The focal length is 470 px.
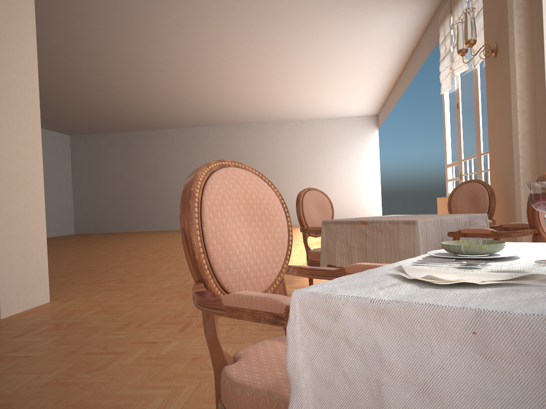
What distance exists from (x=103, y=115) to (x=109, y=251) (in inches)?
281

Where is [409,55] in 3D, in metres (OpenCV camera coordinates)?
(3.03, -3.45, 10.52)

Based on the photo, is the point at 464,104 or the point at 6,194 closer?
the point at 6,194

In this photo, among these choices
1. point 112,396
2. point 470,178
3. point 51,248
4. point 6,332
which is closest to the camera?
point 112,396

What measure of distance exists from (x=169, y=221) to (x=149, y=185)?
5.43 ft

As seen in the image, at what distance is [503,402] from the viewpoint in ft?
1.59

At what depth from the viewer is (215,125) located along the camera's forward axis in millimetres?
18309

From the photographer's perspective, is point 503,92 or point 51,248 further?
point 51,248

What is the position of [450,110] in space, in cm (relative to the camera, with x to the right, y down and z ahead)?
(267, -150, 711)

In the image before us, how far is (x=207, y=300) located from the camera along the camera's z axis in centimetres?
101

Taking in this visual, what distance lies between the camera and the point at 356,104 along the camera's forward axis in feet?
51.0

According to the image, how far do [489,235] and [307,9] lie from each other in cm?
634

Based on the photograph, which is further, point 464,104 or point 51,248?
point 51,248

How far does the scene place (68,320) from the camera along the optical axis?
356 centimetres

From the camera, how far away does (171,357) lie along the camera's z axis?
8.42 feet

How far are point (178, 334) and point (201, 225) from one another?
6.69 feet

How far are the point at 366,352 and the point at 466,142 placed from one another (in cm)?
643

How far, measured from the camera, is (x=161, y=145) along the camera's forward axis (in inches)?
735

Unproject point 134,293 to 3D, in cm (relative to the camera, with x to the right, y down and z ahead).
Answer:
(-136, 81, 463)

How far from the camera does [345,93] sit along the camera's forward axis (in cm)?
1394

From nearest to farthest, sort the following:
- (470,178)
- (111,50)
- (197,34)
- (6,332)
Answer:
(6,332) → (470,178) → (197,34) → (111,50)

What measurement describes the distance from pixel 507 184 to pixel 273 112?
519 inches

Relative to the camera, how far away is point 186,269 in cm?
631
